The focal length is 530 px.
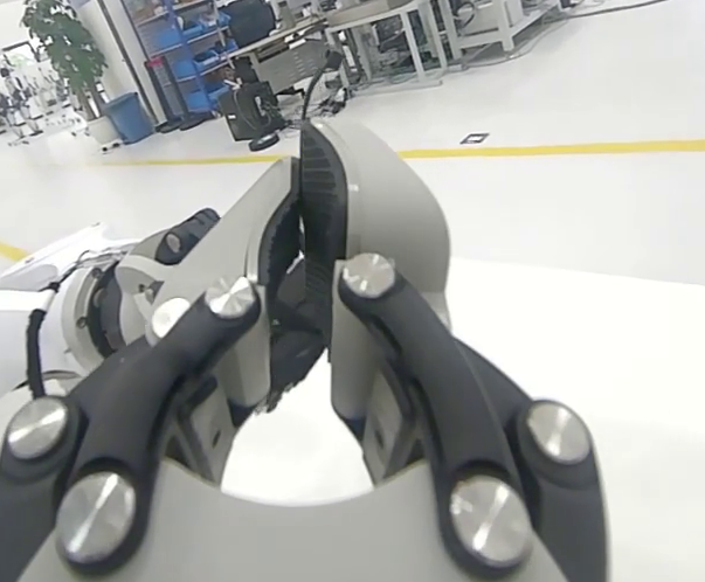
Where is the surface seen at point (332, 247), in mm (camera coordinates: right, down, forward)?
(-5, -11, 116)

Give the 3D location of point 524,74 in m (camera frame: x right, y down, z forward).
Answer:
(1.058, -1.337, 3.080)

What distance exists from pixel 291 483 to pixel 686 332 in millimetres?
351

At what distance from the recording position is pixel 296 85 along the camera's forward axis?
12.768ft

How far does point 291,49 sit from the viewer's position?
3690mm

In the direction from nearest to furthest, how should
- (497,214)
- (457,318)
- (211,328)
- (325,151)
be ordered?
(211,328) → (325,151) → (457,318) → (497,214)

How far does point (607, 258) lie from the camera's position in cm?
160.6

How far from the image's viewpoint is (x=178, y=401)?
82 millimetres

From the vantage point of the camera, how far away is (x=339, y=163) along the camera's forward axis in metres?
0.113

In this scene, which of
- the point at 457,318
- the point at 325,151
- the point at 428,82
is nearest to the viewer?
the point at 325,151

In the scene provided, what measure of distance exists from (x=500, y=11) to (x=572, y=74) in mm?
899

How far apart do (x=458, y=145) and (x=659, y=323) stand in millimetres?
2190

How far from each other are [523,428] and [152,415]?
51mm

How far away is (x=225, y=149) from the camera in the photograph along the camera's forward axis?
3.778 m

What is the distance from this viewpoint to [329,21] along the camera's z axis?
3570 millimetres

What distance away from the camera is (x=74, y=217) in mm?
3432

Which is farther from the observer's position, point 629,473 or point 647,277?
point 647,277

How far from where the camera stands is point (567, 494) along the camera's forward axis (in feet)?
0.252

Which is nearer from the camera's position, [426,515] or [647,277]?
[426,515]

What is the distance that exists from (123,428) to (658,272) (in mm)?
1659

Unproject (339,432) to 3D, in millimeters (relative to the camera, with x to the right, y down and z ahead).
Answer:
(-15, 115, 503)

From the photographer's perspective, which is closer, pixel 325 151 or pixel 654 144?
pixel 325 151

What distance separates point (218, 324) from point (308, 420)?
45.1 cm
